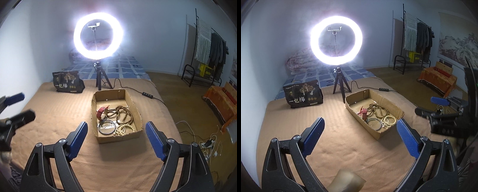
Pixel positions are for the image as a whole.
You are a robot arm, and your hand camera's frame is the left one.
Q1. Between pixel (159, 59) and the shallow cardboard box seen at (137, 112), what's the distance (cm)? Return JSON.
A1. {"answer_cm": 172.2}

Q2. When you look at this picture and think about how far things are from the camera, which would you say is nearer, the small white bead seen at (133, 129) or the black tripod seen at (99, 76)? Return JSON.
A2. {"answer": "small white bead"}

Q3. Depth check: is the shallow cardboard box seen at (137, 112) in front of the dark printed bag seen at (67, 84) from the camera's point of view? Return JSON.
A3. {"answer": true}

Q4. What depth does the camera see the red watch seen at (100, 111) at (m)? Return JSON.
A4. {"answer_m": 0.352}

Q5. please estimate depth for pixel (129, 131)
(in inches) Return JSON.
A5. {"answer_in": 13.2}

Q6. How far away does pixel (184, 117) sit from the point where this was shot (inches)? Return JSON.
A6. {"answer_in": 31.2}

